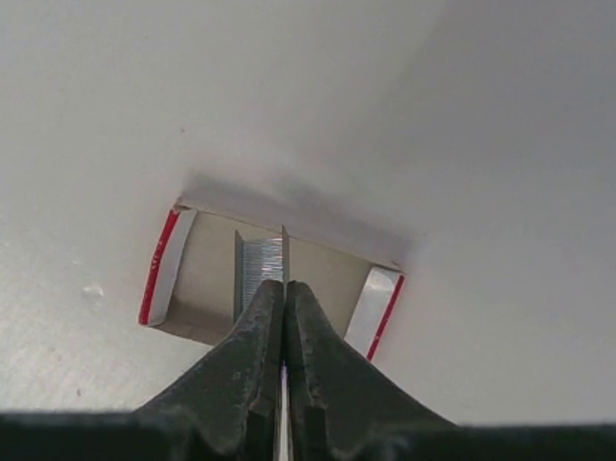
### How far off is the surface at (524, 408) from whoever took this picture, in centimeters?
20.6 centimeters

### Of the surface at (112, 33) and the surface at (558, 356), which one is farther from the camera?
The surface at (558, 356)

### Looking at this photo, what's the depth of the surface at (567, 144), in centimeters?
18.4 centimeters

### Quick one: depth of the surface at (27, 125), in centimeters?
17.5 centimeters

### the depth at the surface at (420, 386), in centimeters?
20.2 centimeters

